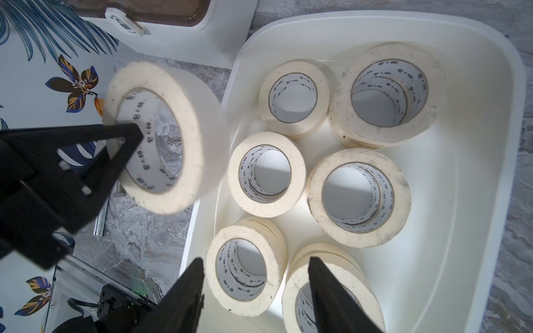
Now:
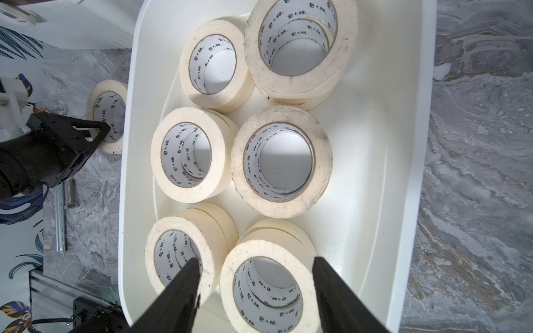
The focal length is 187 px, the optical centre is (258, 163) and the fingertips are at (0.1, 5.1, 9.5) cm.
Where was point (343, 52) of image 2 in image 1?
[431, 117]
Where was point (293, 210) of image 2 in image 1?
[367, 242]
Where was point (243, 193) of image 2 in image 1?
[319, 218]
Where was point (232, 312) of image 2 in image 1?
[292, 326]
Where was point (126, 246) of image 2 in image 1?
[192, 245]
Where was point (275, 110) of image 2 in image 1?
[360, 152]
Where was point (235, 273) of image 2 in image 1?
[300, 289]
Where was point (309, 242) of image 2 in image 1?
[363, 273]
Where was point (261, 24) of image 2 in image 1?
[356, 78]
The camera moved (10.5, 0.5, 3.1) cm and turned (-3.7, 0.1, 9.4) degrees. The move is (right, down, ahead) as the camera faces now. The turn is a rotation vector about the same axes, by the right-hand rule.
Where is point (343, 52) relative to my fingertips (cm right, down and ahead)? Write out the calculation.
Same point in image 1: (431, 117)
Lens distortion: small
Corrected for the turn = (431, 117) rotated by (3.7, -0.1, -9.4) degrees = (423, 76)
Disparity in x = 423 - 343 = 80 px
Pixels from centre = 423 - 258 = 165 px
Depth = (focal length · move right - pixels from centre · move ahead) / disparity = (187 · 10.5 - 165 · 3.1) / 80 = (1963.5 - 511.5) / 80 = 1452 / 80 = 18.1 cm
Right of the camera ≈ 8.3 cm
Down from the camera ≈ -10.0 cm
From the fingertips = (right, down, depth) - fingertips = (8.3, -10.0, 18.1) - (0.1, 5.1, 9.5) = (8.2, -15.1, 8.6) cm
Between the fingers? no
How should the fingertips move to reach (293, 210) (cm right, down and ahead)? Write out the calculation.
Same point in image 1: (367, 242)
Lens distortion: small
Corrected for the turn = (367, 242) rotated by (3.7, -0.1, -9.4) degrees = (374, 210)
Disparity in x = 374 - 293 = 81 px
Pixels from centre = 374 - 258 = 116 px
Depth = (focal length · move right - pixels from centre · move ahead) / disparity = (187 · 10.5 - 116 · 3.1) / 81 = (1963.5 - 359.6) / 81 = 1603.9 / 81 = 19.8 cm
Right of the camera ≈ 3.7 cm
Down from the camera ≈ 4.7 cm
From the fingertips = (right, down, depth) - fingertips = (3.7, 4.7, 19.8) - (0.1, 5.1, 9.5) = (3.6, -0.4, 10.3) cm
Between the fingers? no
